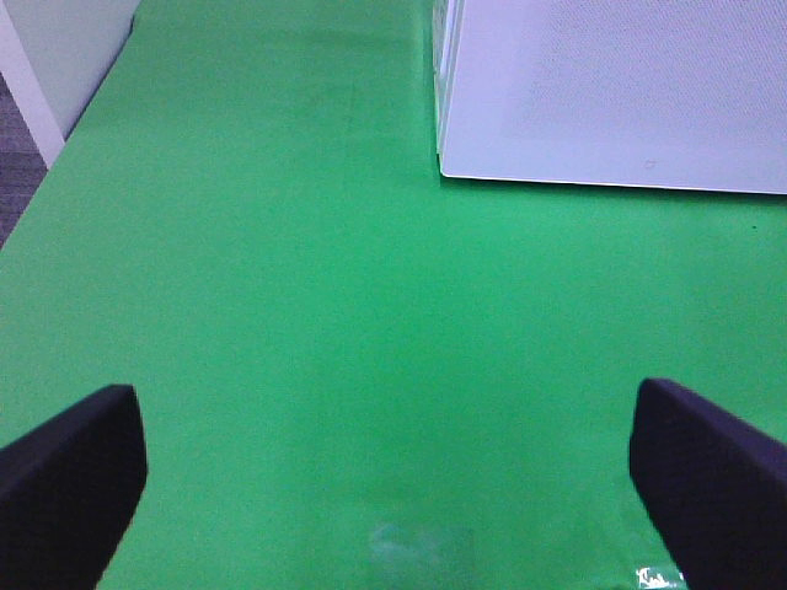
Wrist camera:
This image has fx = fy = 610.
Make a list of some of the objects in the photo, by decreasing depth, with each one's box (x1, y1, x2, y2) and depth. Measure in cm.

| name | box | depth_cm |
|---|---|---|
| white box | [0, 0, 140, 168] | 57.6 |
| white box | [433, 0, 787, 193] | 47.4 |

